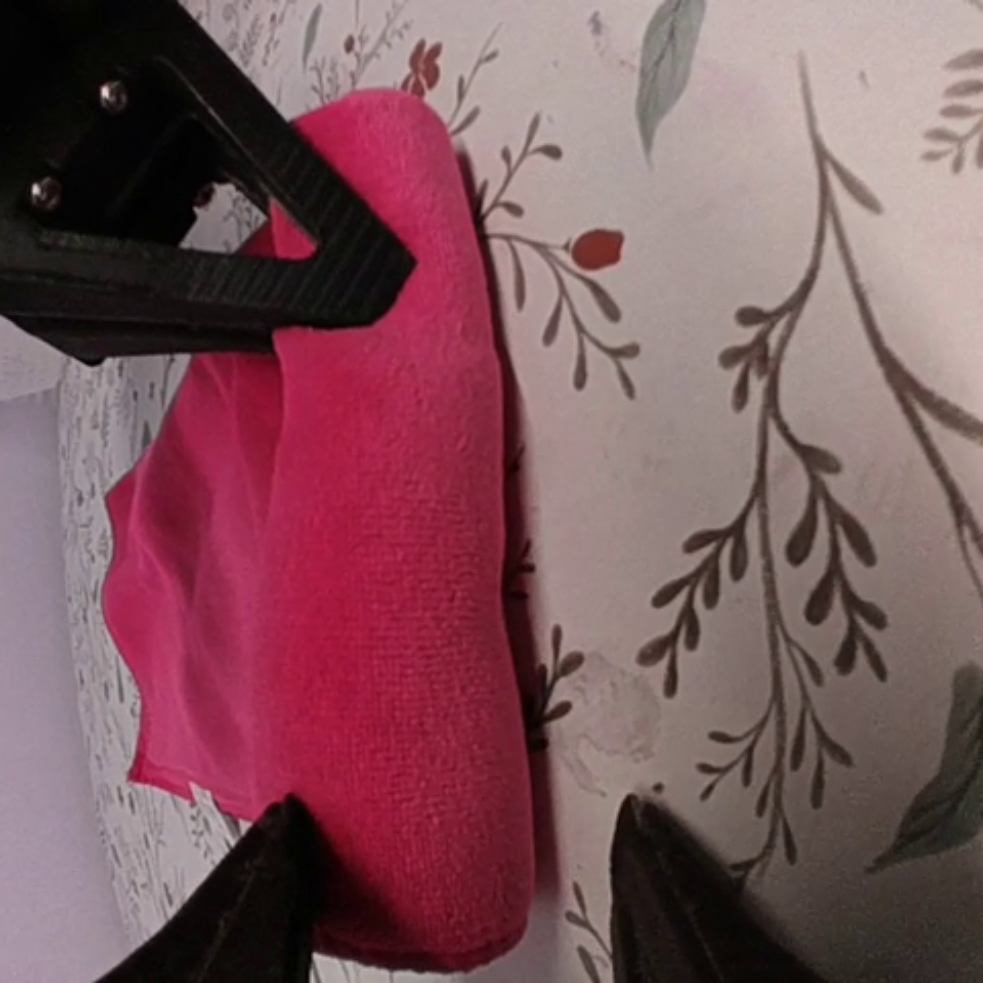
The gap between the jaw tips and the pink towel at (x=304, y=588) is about 4 cm.
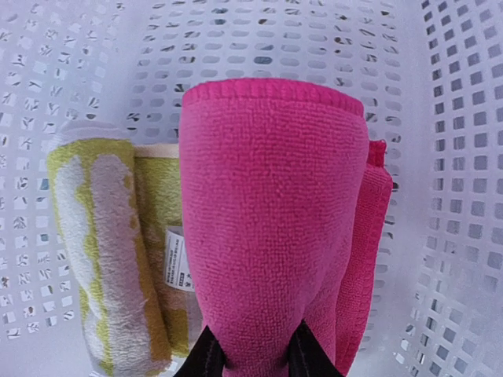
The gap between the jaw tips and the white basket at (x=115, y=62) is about 17 cm.
